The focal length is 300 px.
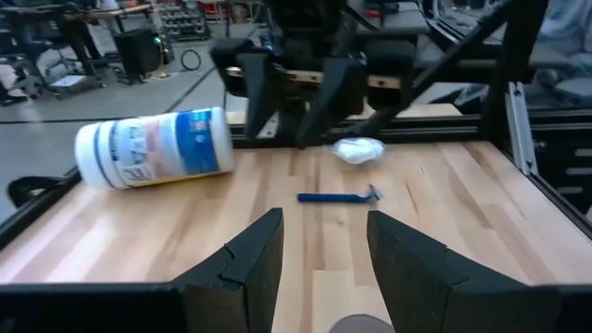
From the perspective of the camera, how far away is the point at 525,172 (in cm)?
44.8

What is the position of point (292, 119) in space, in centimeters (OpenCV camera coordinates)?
(-1.1, -9.1, 55.5)

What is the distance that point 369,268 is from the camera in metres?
0.33

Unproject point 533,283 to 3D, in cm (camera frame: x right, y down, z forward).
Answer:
(23.6, 11.5, 29.8)

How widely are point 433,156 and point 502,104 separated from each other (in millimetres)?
143

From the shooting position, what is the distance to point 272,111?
0.906 feet

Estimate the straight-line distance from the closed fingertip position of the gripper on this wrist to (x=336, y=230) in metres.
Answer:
0.28

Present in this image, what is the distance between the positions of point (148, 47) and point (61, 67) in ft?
3.56

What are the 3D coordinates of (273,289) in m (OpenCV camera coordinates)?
(-0.007, 0.035, 0.088)

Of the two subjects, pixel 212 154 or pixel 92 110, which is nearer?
pixel 212 154

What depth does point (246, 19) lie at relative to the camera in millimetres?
5610

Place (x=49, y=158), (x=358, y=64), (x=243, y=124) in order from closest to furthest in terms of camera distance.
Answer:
1. (x=358, y=64)
2. (x=243, y=124)
3. (x=49, y=158)

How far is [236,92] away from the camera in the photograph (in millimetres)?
325

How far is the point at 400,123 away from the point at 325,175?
20.3cm

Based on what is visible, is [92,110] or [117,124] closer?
[117,124]

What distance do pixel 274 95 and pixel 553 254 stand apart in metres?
0.35

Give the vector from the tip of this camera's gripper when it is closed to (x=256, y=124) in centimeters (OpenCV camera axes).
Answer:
(-4.6, -5.7, 14.6)

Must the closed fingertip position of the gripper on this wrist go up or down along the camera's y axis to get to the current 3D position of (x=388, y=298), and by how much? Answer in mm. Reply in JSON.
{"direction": "down", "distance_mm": 19}

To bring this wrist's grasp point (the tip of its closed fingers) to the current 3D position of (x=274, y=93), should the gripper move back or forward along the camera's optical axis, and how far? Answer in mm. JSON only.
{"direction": "forward", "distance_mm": 171}

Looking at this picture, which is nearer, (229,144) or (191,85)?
(229,144)

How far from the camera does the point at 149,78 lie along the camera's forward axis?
12.692 feet

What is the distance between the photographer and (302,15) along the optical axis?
0.813 feet

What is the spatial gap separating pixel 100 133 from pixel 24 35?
163.35 inches

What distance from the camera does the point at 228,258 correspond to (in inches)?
2.71

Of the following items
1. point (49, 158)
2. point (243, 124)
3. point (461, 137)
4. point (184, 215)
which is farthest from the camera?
point (49, 158)

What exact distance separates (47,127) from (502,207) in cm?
358.4

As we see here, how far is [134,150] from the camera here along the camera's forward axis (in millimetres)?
425
